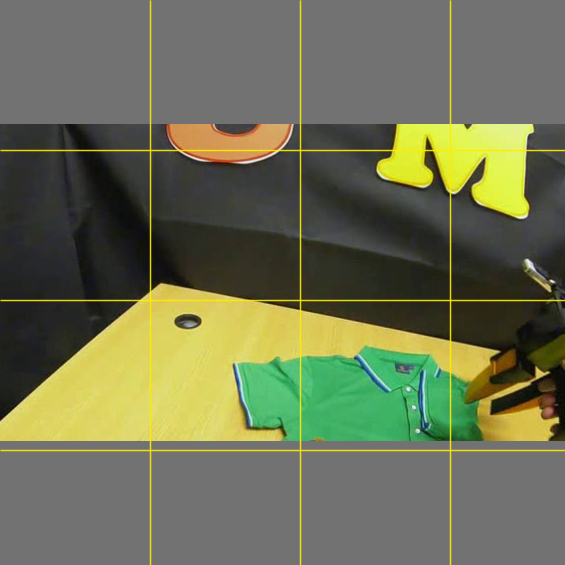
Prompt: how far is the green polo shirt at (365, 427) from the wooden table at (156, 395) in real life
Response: Roughly 287 mm in a straight line.

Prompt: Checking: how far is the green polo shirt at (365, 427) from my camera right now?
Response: 374 mm.

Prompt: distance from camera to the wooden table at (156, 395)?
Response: Its depth is about 373 mm.

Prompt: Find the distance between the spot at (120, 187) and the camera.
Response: Its depth is about 605 mm.

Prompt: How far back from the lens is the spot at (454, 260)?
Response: Approximately 581 mm.

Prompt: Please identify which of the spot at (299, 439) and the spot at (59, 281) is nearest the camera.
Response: Looks like the spot at (299, 439).

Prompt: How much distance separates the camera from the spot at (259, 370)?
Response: Close to 466 mm.

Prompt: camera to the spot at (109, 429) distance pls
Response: Roughly 297 mm.

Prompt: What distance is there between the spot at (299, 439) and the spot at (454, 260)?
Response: Around 486 mm, point to point.

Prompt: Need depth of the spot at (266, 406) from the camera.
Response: Looks like 389 mm.

